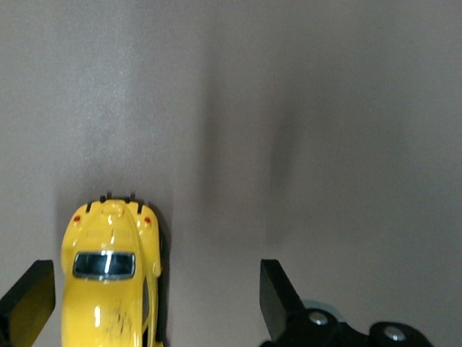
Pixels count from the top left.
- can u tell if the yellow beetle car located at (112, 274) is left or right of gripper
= left
